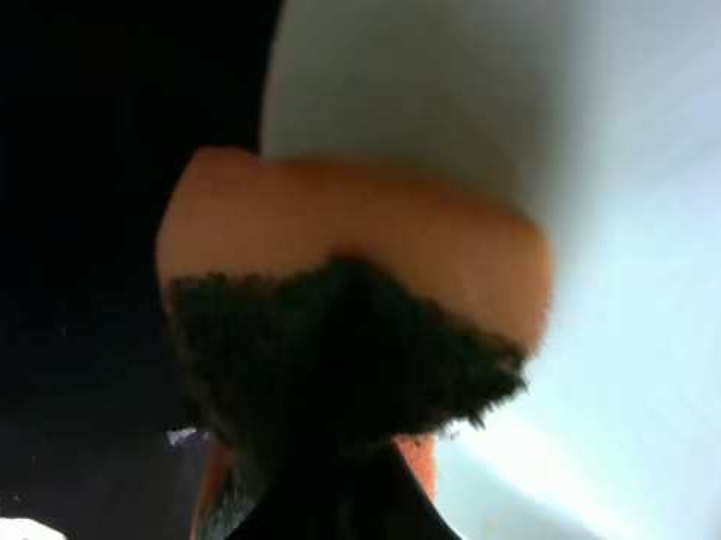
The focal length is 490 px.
How far off is the sponge at x=358, y=248 from whoever took this picture?
The depth is 0.084 meters.
Measure the straight-line distance from the spot at pixel x=359, y=441 to the sponge at x=358, y=248.
About 0.032 meters apart.
depth from camera for the spot at pixel x=631, y=257
Approximately 0.100 meters.
The spot at pixel x=521, y=140 — depth?
0.087 meters, roughly.
Camera-wise, the spot at pixel x=359, y=441 or the spot at pixel x=627, y=255, which is closer?
The spot at pixel x=359, y=441.
